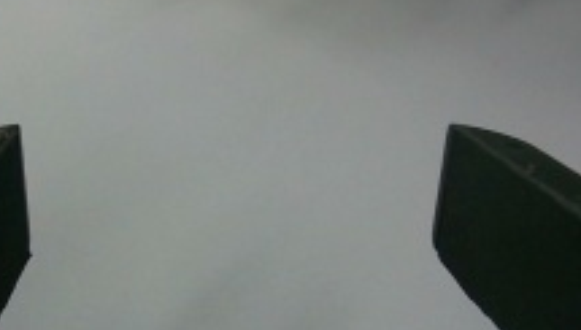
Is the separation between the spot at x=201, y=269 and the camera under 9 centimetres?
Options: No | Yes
No
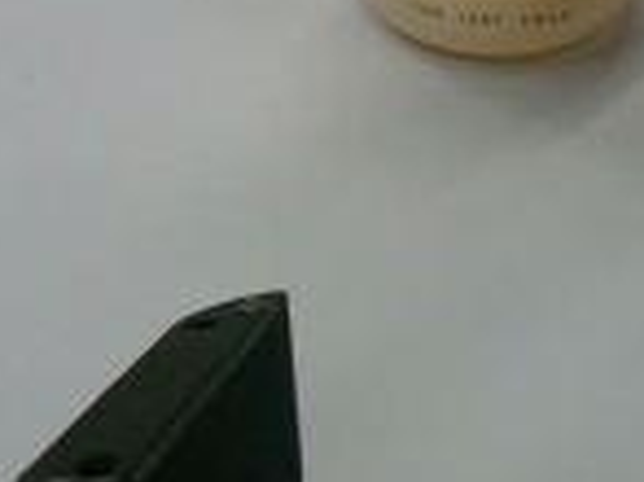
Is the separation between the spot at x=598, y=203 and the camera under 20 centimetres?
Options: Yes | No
No
